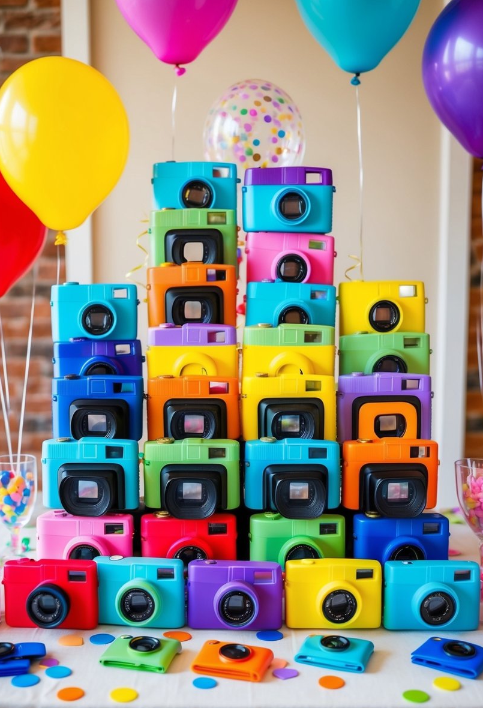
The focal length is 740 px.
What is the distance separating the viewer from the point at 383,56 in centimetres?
153

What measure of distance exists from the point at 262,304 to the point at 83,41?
1398mm

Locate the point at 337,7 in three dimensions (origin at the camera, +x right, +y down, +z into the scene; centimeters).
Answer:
(18, -66, 141)

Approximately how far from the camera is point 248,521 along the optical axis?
1.42m

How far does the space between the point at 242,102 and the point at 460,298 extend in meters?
1.13

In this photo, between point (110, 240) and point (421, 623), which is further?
point (110, 240)

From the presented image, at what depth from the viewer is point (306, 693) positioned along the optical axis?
38.8 inches

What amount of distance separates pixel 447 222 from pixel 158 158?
1.00 meters

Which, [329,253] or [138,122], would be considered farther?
[138,122]

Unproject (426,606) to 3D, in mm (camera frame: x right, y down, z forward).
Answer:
(294, 401, 1168)

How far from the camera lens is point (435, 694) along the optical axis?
3.22 ft

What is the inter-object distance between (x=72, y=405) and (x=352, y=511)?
0.56 meters

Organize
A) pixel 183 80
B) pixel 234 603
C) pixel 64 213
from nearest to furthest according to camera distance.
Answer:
pixel 234 603
pixel 64 213
pixel 183 80

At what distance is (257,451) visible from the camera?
1.29 m

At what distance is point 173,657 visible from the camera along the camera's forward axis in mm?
1073

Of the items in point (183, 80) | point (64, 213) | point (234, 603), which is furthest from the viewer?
point (183, 80)

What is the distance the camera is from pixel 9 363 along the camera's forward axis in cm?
255

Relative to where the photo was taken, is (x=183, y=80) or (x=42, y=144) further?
(x=183, y=80)

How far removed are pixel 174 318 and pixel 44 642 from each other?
646mm

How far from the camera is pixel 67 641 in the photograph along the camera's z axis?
113 cm

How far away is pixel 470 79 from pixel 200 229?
0.59 m

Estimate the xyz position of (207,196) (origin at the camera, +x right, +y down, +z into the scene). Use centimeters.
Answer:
(-7, -34, 157)

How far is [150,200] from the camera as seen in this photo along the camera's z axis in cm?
248
